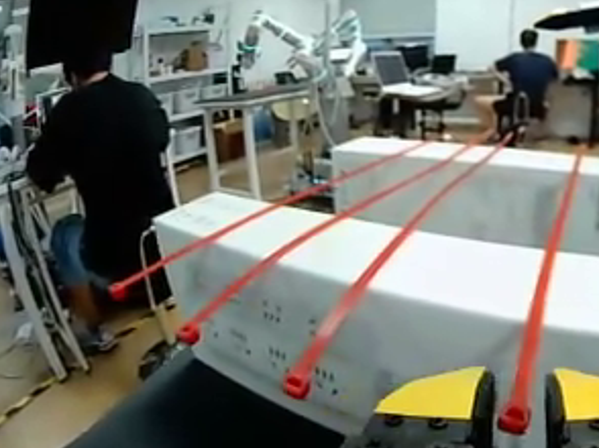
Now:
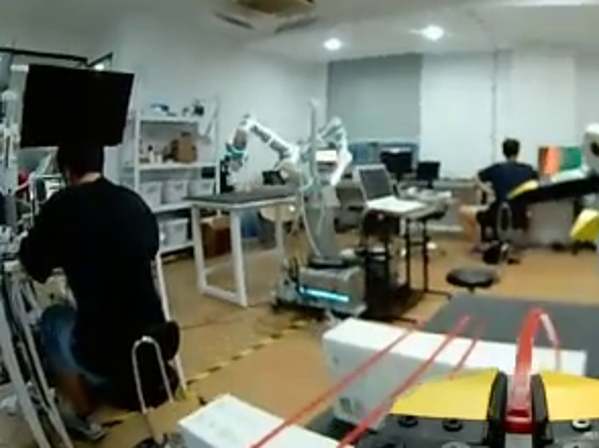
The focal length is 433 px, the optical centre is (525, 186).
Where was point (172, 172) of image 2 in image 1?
[183, 81]
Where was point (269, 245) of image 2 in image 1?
[283, 144]
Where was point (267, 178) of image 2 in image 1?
[280, 79]
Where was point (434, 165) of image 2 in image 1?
[451, 58]
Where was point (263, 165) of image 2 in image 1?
[276, 65]
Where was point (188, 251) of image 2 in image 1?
[201, 158]
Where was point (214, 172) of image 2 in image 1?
[226, 77]
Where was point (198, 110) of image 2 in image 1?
[208, 18]
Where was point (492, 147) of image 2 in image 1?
[509, 39]
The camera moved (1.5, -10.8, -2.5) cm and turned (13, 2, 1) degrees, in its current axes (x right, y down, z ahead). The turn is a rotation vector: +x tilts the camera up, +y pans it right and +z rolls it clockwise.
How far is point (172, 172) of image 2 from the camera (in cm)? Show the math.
In image 1: (183, 81)
Lens distortion: too large to triangulate
Estimated depth ≈ 338.3 cm
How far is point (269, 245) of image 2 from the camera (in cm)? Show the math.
In image 1: (283, 144)
Lens distortion: too large to triangulate
Estimated depth ≈ 438.6 cm
